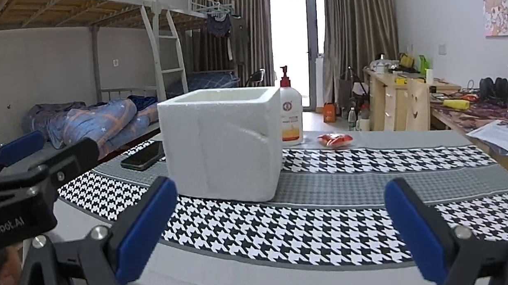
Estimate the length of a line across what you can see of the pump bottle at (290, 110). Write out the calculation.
Actual span ≈ 14.9 cm
Edges: (290, 80), (292, 141)
Span in the image = sqrt((292 - 290)^2 + (141 - 80)^2) = 61 px
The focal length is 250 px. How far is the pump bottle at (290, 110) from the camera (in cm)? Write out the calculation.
Depth = focal length * actual span / span in the image = 250 * 14.9 / 61 = 61.1 cm
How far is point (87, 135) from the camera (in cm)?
115.3
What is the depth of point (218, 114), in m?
0.347
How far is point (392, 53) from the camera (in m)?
3.471
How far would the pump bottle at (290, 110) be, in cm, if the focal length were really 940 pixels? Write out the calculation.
Depth = focal length * actual span / span in the image = 940 * 14.9 / 61 = 229.6 cm
